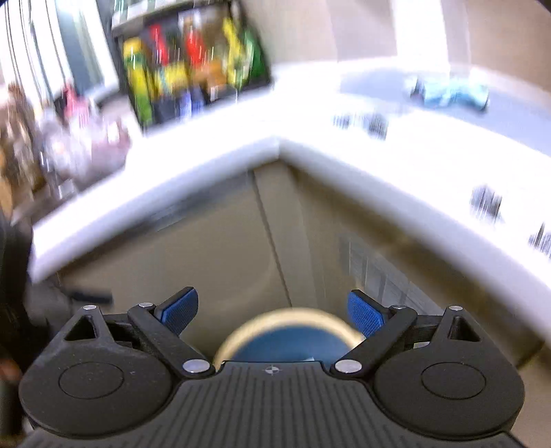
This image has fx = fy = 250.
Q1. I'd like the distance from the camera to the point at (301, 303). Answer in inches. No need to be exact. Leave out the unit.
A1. 23

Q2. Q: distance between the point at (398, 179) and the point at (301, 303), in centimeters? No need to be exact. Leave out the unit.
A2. 46

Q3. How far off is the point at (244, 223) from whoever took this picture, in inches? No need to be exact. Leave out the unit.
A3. 17

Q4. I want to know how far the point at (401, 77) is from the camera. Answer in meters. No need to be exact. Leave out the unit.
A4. 0.47

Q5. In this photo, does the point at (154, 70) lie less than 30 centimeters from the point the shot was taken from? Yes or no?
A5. no

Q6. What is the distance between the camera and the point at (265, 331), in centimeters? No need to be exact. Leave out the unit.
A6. 54

